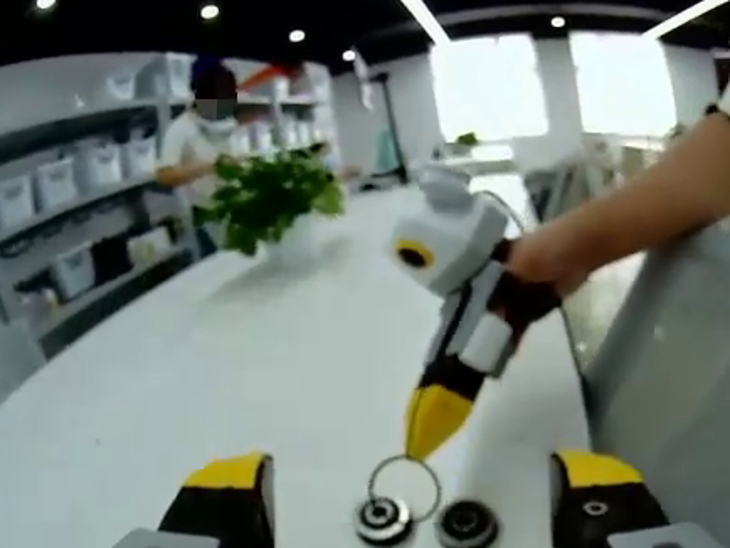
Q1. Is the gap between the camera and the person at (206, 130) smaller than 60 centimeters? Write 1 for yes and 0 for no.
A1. 0

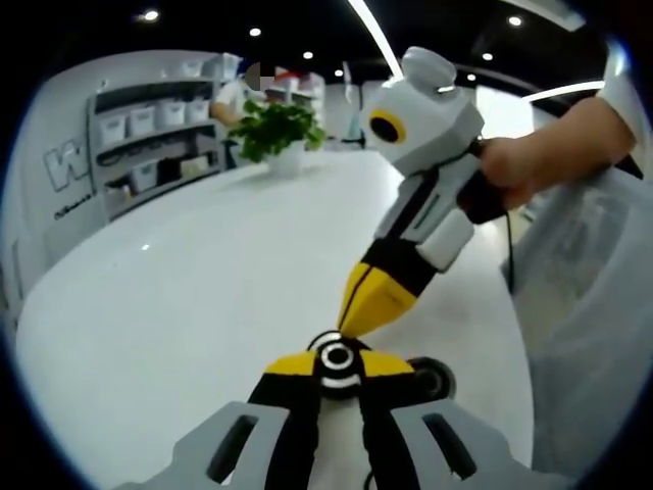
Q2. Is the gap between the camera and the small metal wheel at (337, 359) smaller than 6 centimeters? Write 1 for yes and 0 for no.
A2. 0

